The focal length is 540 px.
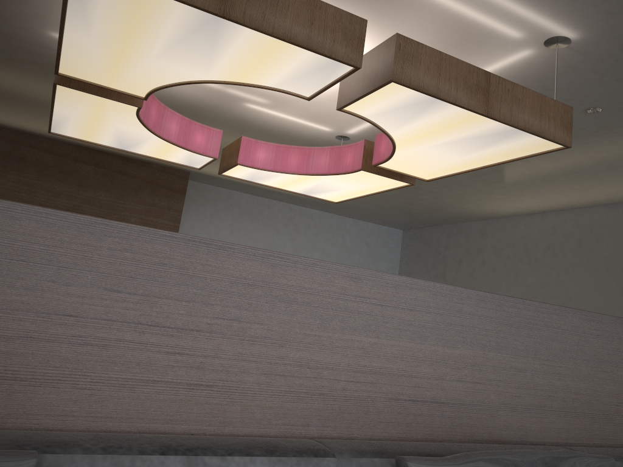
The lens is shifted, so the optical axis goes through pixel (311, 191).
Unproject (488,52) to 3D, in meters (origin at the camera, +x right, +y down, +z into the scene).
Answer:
(1.03, -0.81, 3.14)

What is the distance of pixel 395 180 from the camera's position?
390 cm

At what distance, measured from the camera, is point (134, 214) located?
22.1 ft

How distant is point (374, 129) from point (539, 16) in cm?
202

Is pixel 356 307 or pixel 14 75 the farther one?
pixel 14 75

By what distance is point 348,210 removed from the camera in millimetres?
8163

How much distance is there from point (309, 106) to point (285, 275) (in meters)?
3.22

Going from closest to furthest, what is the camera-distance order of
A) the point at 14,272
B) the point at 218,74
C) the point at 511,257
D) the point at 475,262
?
the point at 14,272
the point at 218,74
the point at 511,257
the point at 475,262

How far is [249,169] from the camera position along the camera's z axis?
13.7ft

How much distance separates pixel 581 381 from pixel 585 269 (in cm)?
496

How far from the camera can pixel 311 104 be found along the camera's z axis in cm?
429

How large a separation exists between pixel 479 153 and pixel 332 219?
562 centimetres

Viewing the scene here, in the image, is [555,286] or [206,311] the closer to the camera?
[206,311]

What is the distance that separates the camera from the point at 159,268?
108 cm

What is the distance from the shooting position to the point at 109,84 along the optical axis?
2.81m

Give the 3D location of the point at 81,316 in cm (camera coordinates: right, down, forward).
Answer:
(-43, 23, 101)

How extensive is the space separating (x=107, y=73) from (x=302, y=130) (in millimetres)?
2419

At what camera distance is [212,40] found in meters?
2.19

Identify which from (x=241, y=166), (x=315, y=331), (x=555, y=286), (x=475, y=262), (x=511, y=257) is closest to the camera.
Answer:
(x=315, y=331)

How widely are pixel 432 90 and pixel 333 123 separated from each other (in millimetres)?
2265

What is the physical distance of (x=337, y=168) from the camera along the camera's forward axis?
3920mm

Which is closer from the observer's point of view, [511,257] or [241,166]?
[241,166]

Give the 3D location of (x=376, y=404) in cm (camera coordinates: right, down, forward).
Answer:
(15, 50, 127)
